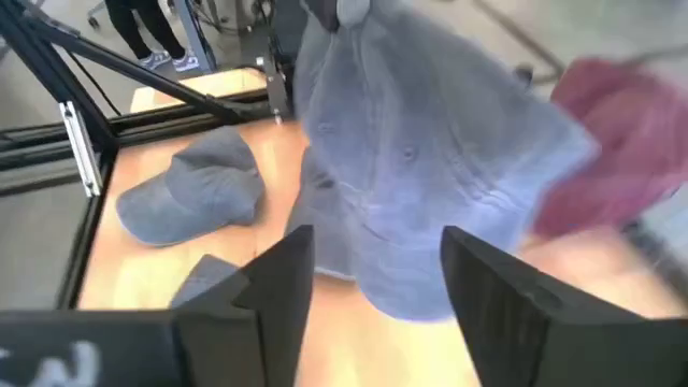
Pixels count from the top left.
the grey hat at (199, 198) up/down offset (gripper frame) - Down 12.1 cm.
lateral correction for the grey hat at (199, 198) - Left.
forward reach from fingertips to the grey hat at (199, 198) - 35.4 cm.
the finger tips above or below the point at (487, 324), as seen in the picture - Above.
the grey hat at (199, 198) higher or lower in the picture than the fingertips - Higher.
